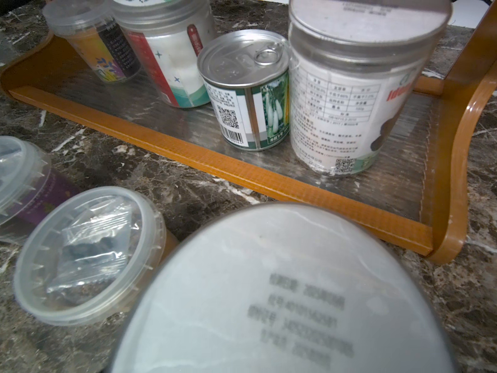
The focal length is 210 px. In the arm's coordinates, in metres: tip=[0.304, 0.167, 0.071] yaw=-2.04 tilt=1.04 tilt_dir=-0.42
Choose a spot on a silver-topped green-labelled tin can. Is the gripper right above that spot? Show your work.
Silver-topped green-labelled tin can: at (244, 60)
Spot straight below the gripper: (285, 320)
Error right in the image ≈ -0.027 m
Error up in the image ≈ 0.161 m
Image right, in the arm's axes = (cos(yaw), sin(yaw)) = (cos(-2.04), sin(-2.04)) = (-0.452, -0.892)
Image up, in the arm's axes = (-sin(yaw), cos(yaw)) = (0.892, -0.452)
Move = error right * image right + error up * image up = -0.027 * (-0.452, -0.892) + 0.161 * (0.892, -0.452) = (0.156, -0.049) m
Goal = tip + move = (0.304, 0.167) + (0.156, -0.049) = (0.460, 0.118) m
Distance to move = sqrt(0.156^2 + (-0.049)^2) = 0.164 m
Lined up (within 0.02 m)? 0.164 >= 0.02, so no
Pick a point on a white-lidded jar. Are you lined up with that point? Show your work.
White-lidded jar: at (362, 45)
Spot straight below the gripper: (285, 320)
Error right in the image ≈ 0.041 m
Error up in the image ≈ 0.097 m
Image right, in the arm's axes = (cos(yaw), sin(yaw)) = (cos(-2.04), sin(-2.04)) = (-0.452, -0.892)
Image up, in the arm's axes = (-sin(yaw), cos(yaw)) = (0.892, -0.452)
Move = error right * image right + error up * image up = 0.041 * (-0.452, -0.892) + 0.097 * (0.892, -0.452) = (0.068, -0.080) m
Goal = tip + move = (0.304, 0.167) + (0.068, -0.080) = (0.372, 0.087) m
Distance to move = sqrt(0.068^2 + (-0.080)^2) = 0.105 m
Lined up (within 0.02 m)? 0.105 >= 0.02, so no
